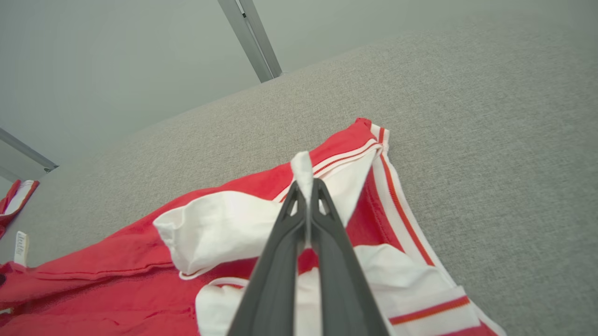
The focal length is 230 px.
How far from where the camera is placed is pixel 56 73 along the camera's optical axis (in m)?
0.544

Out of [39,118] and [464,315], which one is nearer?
[464,315]

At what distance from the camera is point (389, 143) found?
0.202 metres

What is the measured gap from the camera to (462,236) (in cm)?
14.1

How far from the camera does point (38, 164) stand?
765 mm

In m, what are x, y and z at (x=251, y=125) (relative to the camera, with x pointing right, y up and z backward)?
(-0.057, 0.054, -0.291)

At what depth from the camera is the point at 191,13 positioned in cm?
46.0

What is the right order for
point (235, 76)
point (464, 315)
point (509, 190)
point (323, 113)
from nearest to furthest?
point (464, 315), point (509, 190), point (323, 113), point (235, 76)

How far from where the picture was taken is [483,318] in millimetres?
115

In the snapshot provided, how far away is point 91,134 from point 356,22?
0.826 m

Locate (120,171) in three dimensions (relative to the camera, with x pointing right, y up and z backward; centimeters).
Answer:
(-26.1, -0.4, -33.6)

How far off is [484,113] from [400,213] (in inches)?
4.88

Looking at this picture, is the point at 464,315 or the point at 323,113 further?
the point at 323,113

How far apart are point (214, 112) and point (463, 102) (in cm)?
31.2

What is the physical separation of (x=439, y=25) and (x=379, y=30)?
23.3 cm

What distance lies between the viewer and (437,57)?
0.257 meters

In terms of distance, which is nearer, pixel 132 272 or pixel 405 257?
pixel 405 257

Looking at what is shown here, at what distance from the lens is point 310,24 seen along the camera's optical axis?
1.607ft

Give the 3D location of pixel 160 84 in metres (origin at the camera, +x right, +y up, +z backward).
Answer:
(-0.344, 0.211, -0.575)

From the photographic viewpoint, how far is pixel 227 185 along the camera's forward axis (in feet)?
0.740

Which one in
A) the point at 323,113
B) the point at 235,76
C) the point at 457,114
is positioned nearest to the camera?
the point at 457,114

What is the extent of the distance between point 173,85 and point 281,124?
0.453 metres

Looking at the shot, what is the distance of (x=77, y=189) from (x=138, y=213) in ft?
0.635
